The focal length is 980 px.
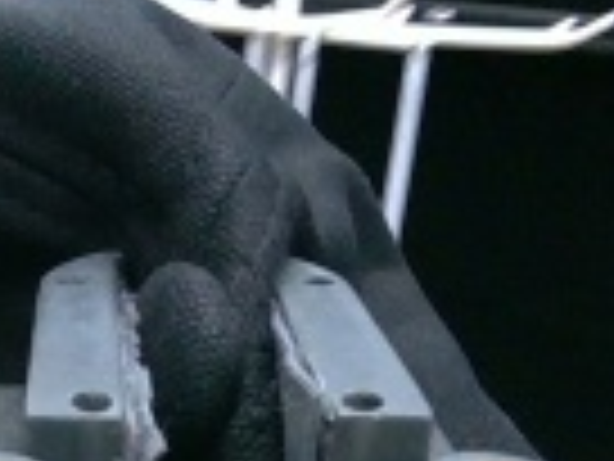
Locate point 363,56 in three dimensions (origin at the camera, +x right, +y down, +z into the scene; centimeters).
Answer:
(6.8, -23.7, 140.8)

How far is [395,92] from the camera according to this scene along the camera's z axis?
139.5cm

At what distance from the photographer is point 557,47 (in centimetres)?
126.6

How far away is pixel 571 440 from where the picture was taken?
1.347 meters

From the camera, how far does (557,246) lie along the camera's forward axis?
1.324 metres

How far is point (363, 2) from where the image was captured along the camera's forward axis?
1395 mm

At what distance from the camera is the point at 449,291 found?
1403 millimetres

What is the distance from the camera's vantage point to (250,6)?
143.4 cm

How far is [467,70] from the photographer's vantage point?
1.348m

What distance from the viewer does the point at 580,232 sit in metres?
1.307
